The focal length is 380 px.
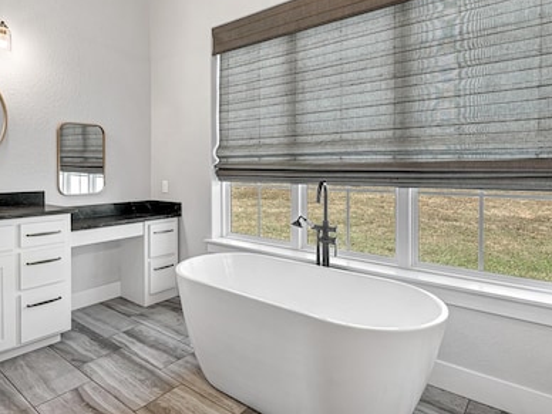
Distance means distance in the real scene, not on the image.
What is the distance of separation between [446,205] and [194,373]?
174 cm

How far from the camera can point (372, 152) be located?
2.34 m

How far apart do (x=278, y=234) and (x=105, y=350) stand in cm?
145

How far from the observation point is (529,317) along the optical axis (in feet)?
6.51

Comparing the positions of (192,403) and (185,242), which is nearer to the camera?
(192,403)

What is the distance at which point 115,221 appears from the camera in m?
2.99

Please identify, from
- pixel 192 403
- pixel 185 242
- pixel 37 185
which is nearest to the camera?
pixel 192 403

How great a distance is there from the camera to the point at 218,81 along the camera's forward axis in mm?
3103

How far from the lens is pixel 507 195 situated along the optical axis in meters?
2.12

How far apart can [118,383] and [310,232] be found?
156 cm

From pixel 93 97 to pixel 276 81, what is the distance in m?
1.64

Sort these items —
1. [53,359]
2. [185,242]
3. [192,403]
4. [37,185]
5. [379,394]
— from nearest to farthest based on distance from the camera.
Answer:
1. [379,394]
2. [192,403]
3. [53,359]
4. [37,185]
5. [185,242]

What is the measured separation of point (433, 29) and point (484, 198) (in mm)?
962

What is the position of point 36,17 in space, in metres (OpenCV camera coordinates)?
(-1.88, -1.48, 2.69)

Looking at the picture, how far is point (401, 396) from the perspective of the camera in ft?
5.42

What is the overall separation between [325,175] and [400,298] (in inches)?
34.1

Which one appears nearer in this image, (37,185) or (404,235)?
(404,235)

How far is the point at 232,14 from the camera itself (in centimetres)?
288

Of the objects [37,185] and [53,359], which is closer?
[53,359]

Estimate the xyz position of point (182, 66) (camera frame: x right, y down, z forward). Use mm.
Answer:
(-853, -1282, 3281)

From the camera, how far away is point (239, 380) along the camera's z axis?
1976 millimetres

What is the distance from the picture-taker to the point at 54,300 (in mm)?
2492

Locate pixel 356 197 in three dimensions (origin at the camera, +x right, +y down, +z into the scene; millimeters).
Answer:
(522, -80, 2626)
